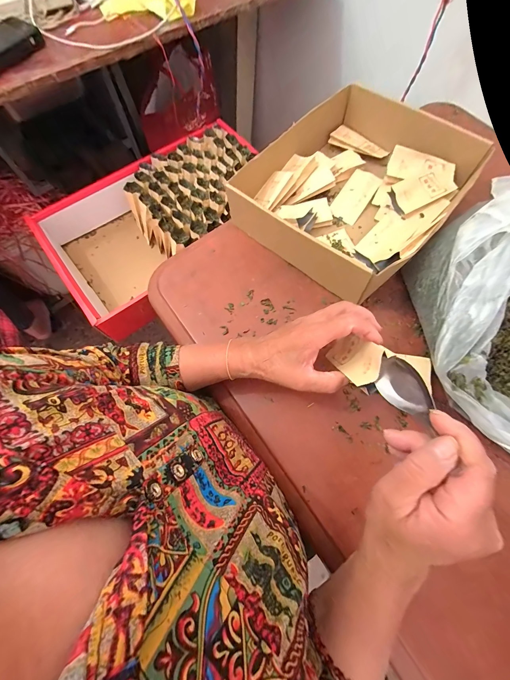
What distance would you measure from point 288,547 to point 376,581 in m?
0.074

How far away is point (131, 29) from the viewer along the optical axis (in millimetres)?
531

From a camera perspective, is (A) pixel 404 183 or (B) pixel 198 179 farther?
(B) pixel 198 179

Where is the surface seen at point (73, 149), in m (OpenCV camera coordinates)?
(-0.493, -0.518, 0.761)

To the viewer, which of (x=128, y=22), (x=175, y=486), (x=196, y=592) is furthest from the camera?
(x=128, y=22)

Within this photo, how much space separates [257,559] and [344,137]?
2.173ft

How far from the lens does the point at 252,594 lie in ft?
0.611

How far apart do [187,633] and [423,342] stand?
40.1 cm

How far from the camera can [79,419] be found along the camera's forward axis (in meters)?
0.201

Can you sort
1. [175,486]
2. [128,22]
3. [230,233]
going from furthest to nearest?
[128,22] > [230,233] > [175,486]

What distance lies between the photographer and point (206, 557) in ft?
0.627

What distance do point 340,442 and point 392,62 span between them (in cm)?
117.5

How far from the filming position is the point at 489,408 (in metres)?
0.300

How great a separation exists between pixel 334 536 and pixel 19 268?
3.607 feet

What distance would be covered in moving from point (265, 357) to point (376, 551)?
192 mm

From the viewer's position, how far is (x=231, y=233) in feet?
1.601

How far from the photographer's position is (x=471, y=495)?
171 millimetres

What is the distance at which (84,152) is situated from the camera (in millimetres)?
786

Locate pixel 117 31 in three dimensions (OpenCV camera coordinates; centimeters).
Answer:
(-26.2, -58.7, 53.2)

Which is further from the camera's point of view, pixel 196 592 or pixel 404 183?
pixel 404 183

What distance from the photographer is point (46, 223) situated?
632 millimetres

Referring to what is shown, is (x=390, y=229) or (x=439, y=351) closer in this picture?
(x=439, y=351)

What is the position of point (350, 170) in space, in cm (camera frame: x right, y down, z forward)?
(17.1, -30.4, 50.1)
